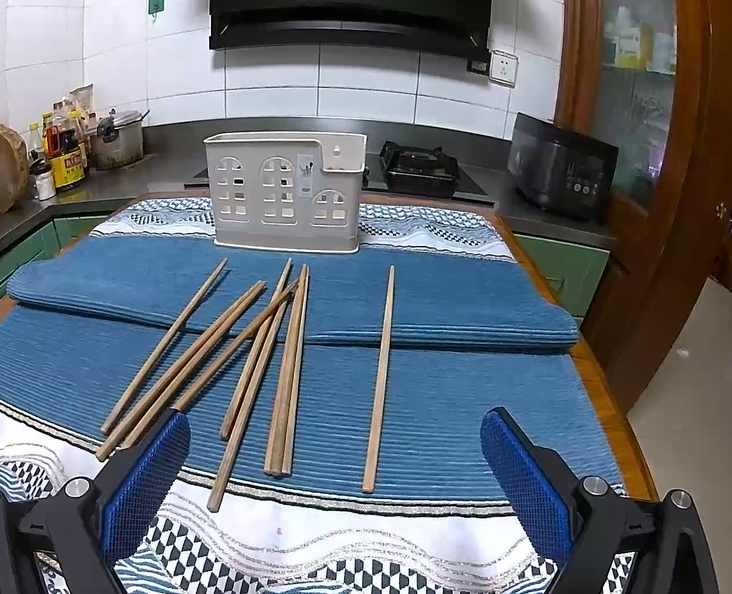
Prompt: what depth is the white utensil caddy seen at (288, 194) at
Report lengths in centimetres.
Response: 40.5 cm

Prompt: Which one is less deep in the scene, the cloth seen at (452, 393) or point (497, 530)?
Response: point (497, 530)

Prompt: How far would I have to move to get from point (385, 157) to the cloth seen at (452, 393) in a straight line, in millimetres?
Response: 831 mm

